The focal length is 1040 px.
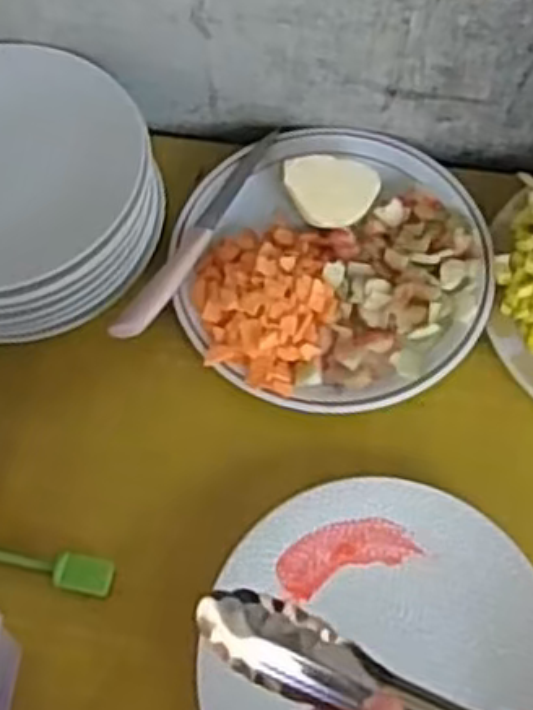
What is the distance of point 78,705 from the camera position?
0.643m

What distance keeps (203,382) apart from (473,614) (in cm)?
21.6

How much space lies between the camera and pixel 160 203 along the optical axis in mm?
726

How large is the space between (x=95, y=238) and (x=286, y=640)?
33.8 cm

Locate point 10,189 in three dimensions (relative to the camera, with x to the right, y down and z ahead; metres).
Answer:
(-0.175, -0.113, 0.702)

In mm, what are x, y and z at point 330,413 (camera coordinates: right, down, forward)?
(42, 35, 696)

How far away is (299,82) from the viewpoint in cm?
74.2

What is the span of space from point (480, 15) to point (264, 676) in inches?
16.66

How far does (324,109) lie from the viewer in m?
0.766

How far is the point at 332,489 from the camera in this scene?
672mm

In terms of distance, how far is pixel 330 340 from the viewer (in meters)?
0.707

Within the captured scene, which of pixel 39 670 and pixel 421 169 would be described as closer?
pixel 39 670

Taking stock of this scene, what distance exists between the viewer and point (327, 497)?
670mm

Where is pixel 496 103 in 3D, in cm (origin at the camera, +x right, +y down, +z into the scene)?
(16.8, -18.2, 73.6)

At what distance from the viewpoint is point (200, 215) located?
0.750 meters

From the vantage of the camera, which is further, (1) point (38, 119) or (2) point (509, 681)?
(1) point (38, 119)

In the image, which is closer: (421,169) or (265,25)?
(265,25)

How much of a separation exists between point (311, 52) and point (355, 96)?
0.183ft

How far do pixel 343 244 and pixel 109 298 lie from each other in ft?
0.554

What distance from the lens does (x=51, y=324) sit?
2.301ft

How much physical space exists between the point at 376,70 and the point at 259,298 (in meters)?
0.185
